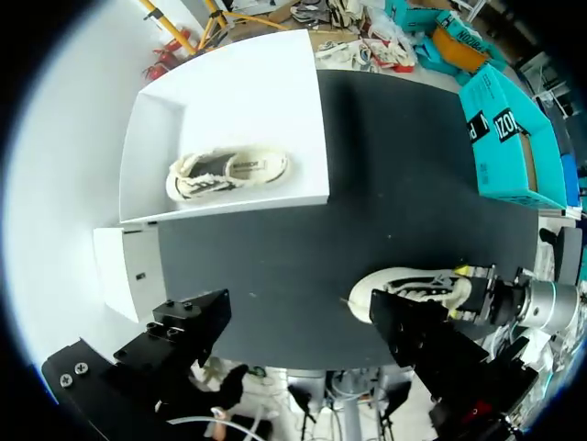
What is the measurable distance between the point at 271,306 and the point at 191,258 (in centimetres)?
20.5

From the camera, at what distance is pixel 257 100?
34.4 cm

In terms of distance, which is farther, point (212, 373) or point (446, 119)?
point (212, 373)

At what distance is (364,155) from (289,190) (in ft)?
0.509

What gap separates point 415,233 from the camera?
326 mm

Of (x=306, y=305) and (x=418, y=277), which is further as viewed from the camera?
(x=306, y=305)

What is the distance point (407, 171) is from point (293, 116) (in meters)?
0.248

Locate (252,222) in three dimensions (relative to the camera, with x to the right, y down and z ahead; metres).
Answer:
(-0.087, -0.006, 0.360)

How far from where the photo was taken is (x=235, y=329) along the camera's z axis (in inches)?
14.98

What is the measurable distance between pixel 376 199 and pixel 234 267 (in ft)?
0.997

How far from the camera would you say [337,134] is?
333 mm

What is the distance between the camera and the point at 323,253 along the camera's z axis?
34.8cm

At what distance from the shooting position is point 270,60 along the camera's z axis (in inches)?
10.61

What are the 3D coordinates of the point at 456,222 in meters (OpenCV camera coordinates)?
(0.334, -0.007, 0.312)

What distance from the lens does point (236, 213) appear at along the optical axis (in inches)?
14.27

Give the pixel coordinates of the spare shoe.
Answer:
(230,171)

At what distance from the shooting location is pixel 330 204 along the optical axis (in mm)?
342
